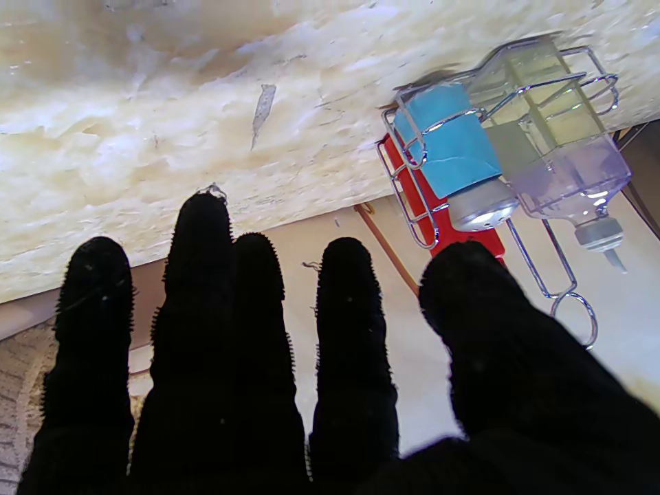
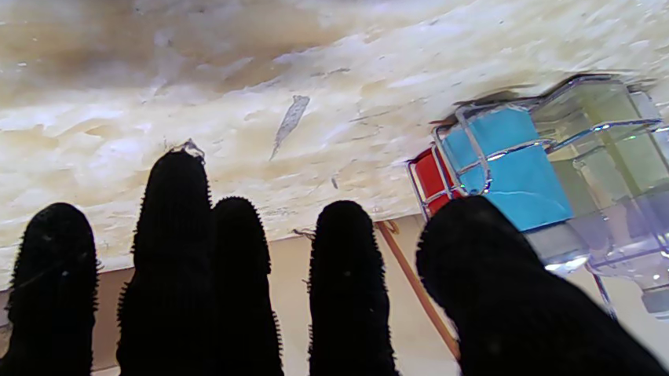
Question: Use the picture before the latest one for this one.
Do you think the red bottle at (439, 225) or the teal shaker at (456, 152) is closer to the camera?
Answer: The teal shaker.

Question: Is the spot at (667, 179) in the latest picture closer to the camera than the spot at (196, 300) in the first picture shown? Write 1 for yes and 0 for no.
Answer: 0

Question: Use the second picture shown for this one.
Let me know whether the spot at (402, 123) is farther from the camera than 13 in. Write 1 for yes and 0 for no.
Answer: 0

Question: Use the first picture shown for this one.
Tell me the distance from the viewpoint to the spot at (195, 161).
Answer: 9.0 in.

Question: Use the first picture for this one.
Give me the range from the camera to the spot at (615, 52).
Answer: 13.1 in.

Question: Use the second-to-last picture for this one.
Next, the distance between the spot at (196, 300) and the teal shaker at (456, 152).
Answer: 7.6 in.

